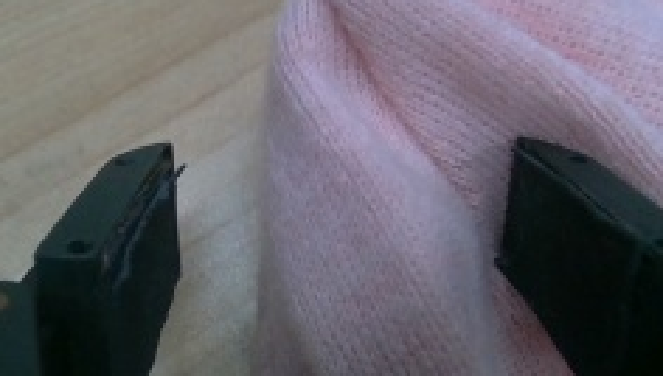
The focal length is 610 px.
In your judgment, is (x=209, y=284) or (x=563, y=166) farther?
(x=209, y=284)

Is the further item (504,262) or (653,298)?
(504,262)

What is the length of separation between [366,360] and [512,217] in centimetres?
3.4

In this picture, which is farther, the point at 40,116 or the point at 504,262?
the point at 40,116

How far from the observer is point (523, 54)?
3.86 inches

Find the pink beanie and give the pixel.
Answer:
[585,26]

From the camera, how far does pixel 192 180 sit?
126mm

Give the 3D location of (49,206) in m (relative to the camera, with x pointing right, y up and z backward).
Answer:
(-0.058, -0.004, -0.121)

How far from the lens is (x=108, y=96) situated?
0.129m

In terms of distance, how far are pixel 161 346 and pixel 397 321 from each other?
0.054m

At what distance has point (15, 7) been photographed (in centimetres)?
13.3

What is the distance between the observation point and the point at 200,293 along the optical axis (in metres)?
0.120

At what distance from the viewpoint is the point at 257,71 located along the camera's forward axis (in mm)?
136

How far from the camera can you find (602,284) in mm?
78

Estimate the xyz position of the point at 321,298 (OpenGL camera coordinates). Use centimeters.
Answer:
(-0.2, -1.5, -8.7)

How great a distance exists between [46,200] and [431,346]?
0.273ft

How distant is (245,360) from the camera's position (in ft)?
0.385

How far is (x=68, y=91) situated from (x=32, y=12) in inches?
0.89
